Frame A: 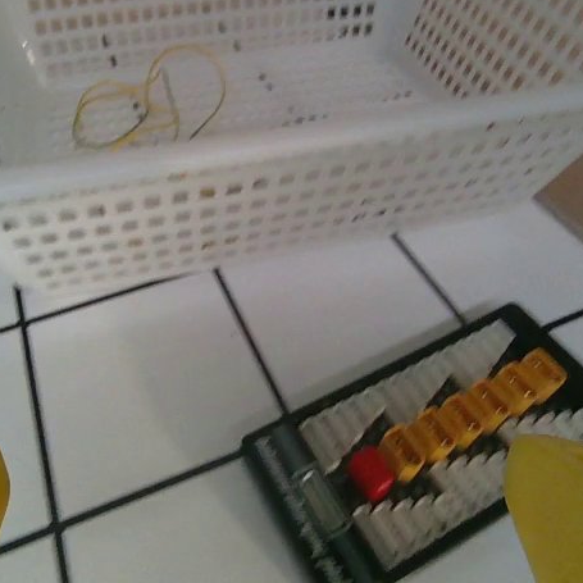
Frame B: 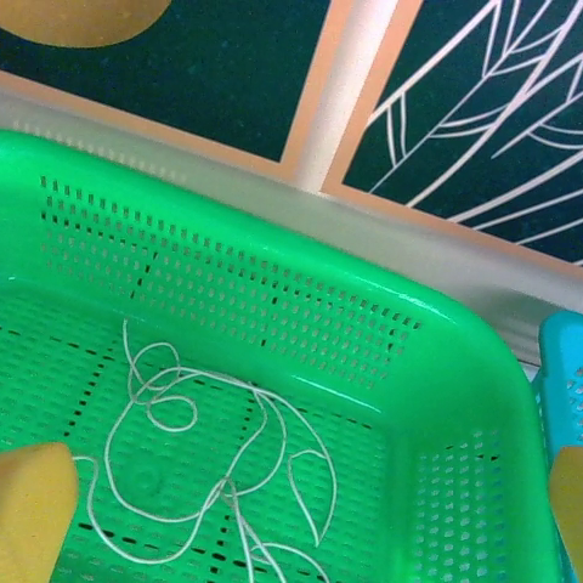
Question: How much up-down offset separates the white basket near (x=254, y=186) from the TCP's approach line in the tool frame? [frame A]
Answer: up 1.8 cm

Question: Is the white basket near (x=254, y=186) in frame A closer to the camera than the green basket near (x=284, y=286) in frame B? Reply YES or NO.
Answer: YES

